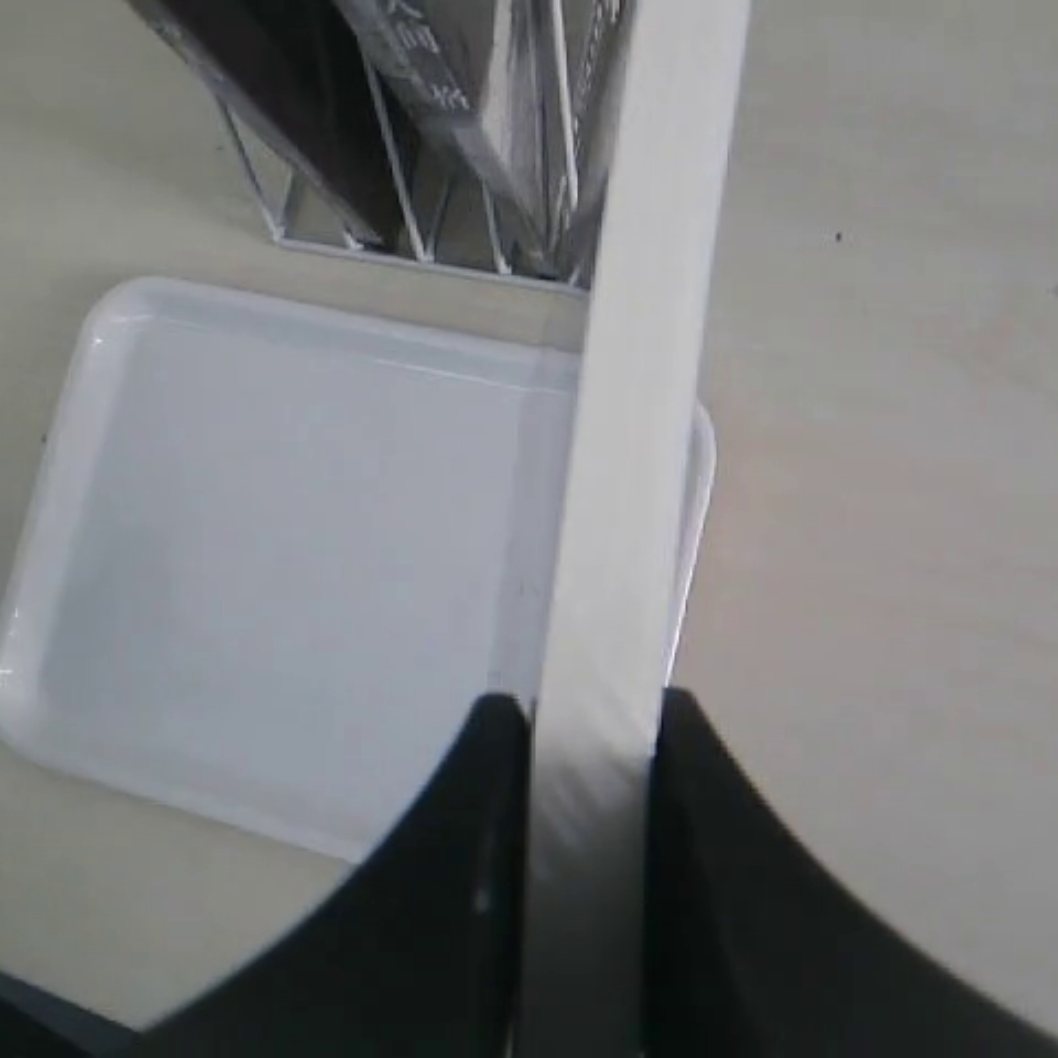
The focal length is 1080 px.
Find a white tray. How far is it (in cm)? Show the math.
Position in the image: (289, 545)
Opposite edges: (223, 821), (356, 316)
Apparent span = sqrt((356 - 223)**2 + (821 - 316)**2) = 522 px
Physical span ~ 19.5 cm
Depth = focal length * physical span / apparent span = 1080 * 19.5 / 522 = 40.3 cm
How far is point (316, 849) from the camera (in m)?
0.394
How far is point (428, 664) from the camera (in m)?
0.398
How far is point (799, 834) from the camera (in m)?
0.363
